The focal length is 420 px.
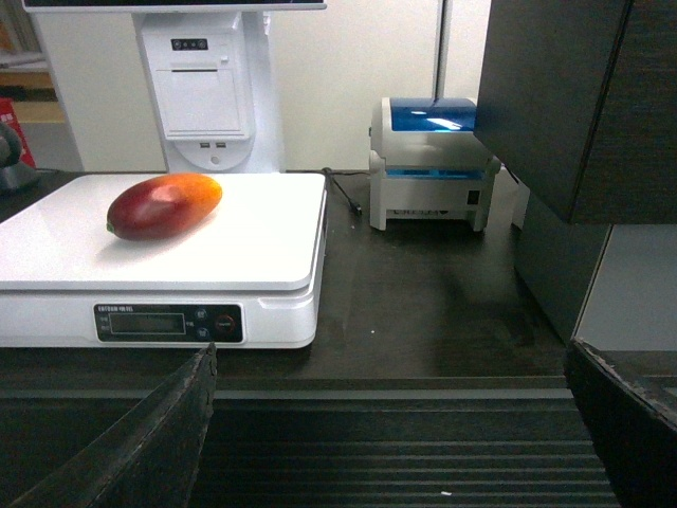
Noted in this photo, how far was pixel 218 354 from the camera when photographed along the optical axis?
40.8cm

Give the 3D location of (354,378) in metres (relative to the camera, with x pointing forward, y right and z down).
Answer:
(0.392, 0.008, 0.107)

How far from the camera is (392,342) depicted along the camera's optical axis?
43.4 cm

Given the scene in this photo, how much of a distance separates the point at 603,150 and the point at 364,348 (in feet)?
0.871

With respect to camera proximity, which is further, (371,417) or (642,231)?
(371,417)

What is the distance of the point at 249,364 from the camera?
39.8cm

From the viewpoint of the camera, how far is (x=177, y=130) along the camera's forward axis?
0.619 metres

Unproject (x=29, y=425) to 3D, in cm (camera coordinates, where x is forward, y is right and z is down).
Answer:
(38.9, -29.1, 15.0)

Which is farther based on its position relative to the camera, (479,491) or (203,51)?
(203,51)

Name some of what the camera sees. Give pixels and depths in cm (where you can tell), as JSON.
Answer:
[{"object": "scale", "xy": [244, 249]}, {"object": "mango", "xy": [164, 206], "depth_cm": 40.3}, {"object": "dark cabinet", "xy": [571, 118], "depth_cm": 28.0}]

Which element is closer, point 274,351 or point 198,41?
point 274,351

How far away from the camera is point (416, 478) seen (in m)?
0.439

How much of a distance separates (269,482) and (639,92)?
45.1 centimetres

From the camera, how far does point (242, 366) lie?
1.300 feet

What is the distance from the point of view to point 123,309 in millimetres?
371

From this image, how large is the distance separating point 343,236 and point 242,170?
0.202 meters

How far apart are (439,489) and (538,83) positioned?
0.399 m

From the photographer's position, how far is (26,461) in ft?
1.347
